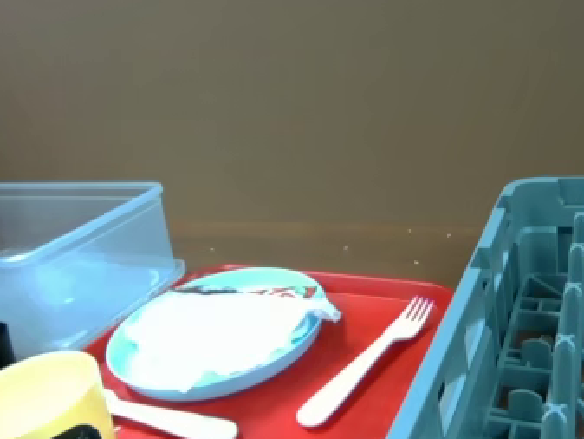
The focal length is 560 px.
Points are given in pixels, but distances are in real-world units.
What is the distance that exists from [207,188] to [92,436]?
682 millimetres

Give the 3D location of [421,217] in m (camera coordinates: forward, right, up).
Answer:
(0.640, 0.152, 0.002)

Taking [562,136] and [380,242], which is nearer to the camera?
[562,136]

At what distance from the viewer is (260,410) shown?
0.394 meters

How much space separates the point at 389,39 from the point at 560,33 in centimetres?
16.9

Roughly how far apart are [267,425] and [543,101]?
0.397m

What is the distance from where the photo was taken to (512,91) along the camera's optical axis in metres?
0.539

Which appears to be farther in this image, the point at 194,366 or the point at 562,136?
the point at 562,136

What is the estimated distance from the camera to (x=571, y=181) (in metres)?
0.426

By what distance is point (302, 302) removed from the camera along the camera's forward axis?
44.7 cm

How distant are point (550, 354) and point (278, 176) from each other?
429mm

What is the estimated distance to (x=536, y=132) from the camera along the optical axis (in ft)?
1.782

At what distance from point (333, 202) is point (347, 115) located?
0.359ft

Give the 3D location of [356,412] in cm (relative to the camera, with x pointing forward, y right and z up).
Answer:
(37.0, 4.4, -12.9)

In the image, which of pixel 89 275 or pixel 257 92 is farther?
pixel 257 92

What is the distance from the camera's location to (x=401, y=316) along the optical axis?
45.5 centimetres

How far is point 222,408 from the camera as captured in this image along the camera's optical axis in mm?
405

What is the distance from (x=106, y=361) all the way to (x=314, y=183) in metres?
0.312

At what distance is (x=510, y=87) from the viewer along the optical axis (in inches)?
21.23

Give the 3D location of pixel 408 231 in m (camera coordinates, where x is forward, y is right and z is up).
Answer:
(0.635, 0.135, -0.014)

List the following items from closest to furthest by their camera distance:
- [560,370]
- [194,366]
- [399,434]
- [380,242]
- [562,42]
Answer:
[399,434]
[560,370]
[194,366]
[562,42]
[380,242]

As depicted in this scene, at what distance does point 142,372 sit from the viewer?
453mm

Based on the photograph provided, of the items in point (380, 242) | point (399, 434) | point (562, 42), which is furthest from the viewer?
point (380, 242)
